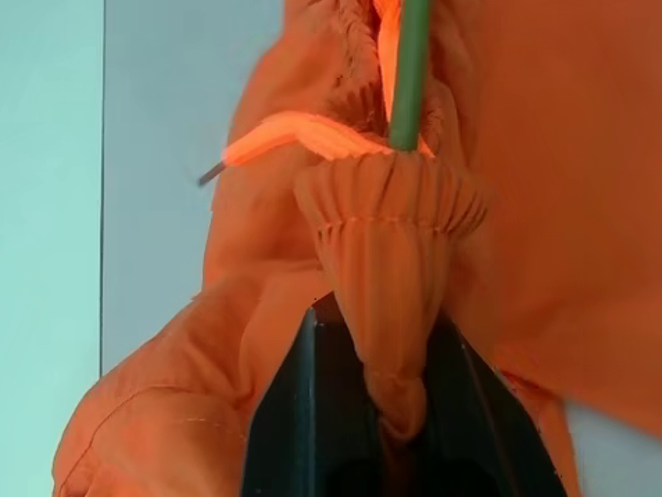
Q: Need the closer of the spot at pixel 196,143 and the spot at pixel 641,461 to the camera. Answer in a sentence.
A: The spot at pixel 641,461 is closer.
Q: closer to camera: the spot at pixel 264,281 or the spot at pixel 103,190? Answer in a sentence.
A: The spot at pixel 264,281 is nearer the lens.
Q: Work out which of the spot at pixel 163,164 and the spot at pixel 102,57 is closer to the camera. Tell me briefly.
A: Going with the spot at pixel 163,164.
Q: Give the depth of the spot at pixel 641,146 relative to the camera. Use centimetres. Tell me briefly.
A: 19.3cm, roughly.
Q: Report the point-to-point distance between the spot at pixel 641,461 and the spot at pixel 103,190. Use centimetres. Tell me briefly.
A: Roughly 30.9cm.
